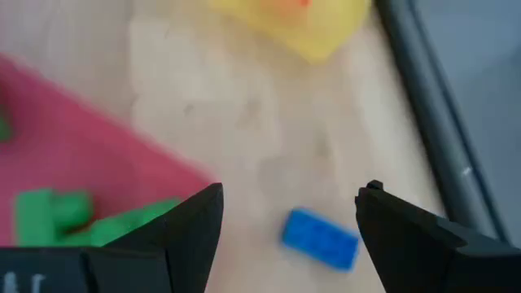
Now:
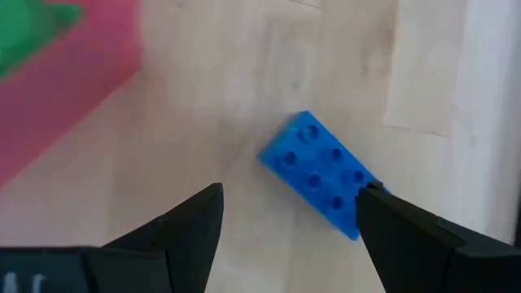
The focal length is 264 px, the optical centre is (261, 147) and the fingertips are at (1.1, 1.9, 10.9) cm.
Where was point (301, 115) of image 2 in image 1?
[297, 210]
